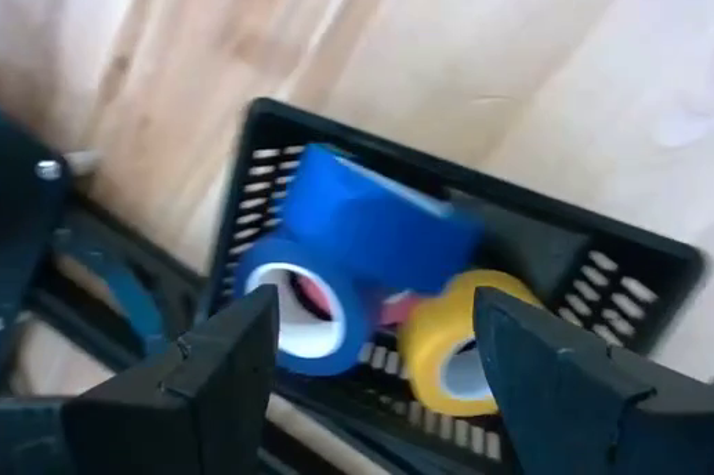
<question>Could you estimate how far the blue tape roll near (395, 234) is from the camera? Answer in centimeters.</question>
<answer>13.5 cm</answer>
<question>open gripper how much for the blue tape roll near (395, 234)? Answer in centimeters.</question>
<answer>3.1 cm</answer>
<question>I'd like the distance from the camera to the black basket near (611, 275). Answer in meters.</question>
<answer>0.171 m</answer>
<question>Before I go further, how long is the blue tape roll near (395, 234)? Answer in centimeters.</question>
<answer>6.4 cm</answer>
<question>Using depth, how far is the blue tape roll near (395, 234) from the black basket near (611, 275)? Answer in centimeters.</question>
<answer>9.6 cm</answer>
